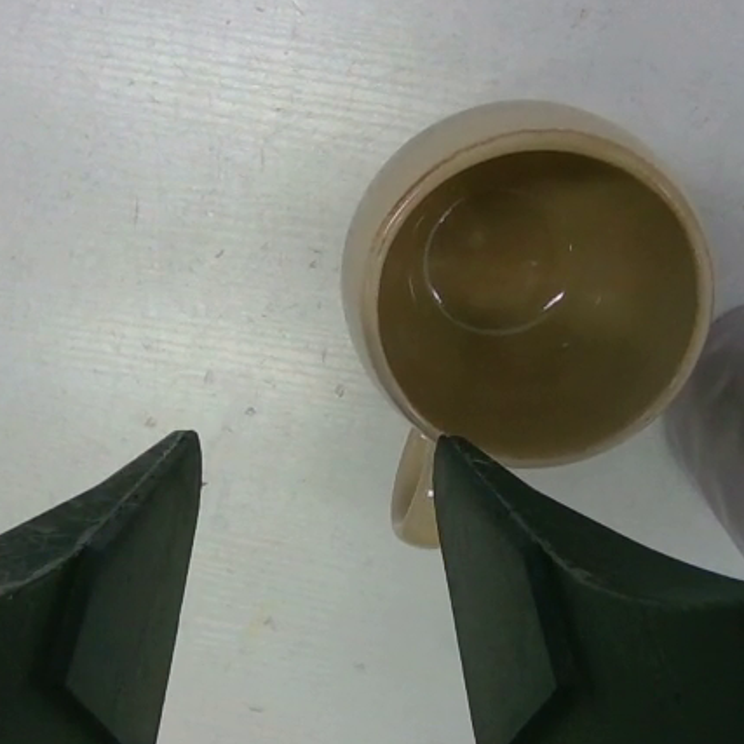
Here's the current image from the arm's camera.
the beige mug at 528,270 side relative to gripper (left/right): right
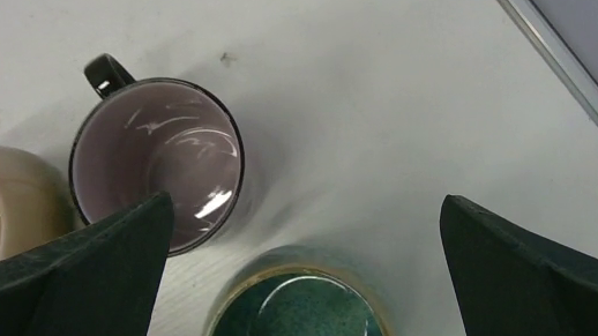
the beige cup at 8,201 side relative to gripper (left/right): left
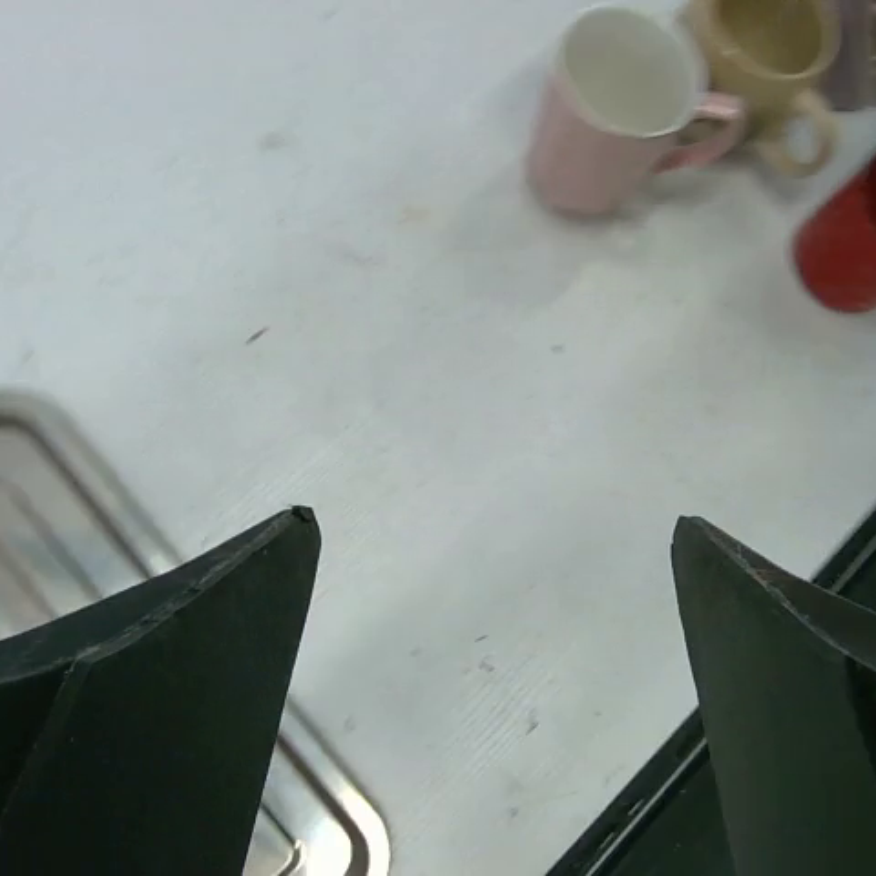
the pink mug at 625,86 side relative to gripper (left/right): right
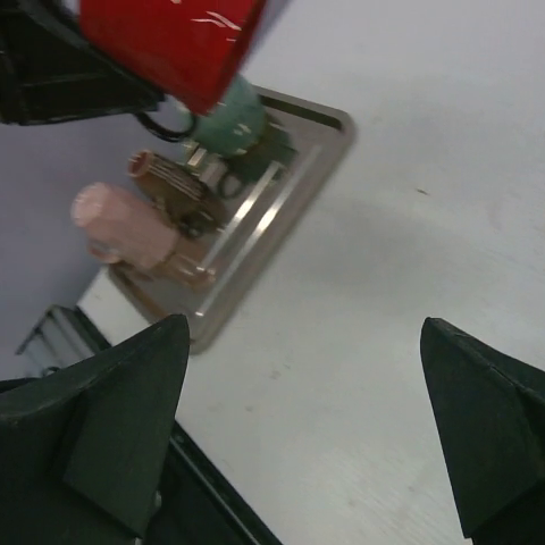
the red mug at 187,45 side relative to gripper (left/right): left
